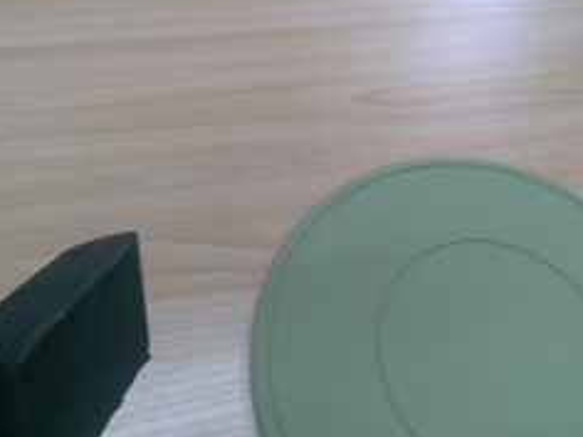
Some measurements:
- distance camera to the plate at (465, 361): 17cm
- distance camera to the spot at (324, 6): 26cm
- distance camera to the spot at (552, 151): 23cm
